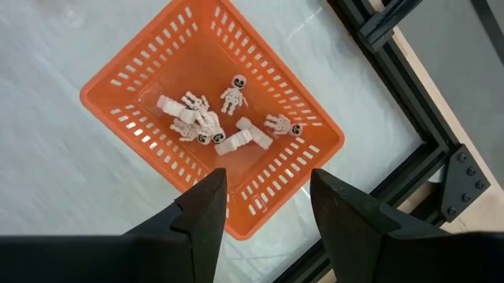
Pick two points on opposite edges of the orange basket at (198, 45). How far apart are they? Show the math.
True size ≈ 15.0 cm
Edge pixels: (138, 35), (293, 193)
Size in pixels = √((293 - 138)² + (193 - 35)²) = 221 px
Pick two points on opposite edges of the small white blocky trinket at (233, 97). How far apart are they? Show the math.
True size ≈ 2.8 cm
Edge pixels: (233, 78), (233, 112)
Size in pixels = 112 - 78 = 34 px
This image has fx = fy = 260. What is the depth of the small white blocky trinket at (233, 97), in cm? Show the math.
Depth = focal length × true size / size in pixels = 260 × 2.8 / 34 = 21.4 cm
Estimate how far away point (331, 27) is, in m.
0.24
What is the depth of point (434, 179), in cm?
26.1
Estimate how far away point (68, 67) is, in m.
0.20
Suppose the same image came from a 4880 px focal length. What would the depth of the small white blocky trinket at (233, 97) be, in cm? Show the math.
Depth = focal length × true size / size in pixels = 4880 × 2.8 / 34 = 401.9 cm
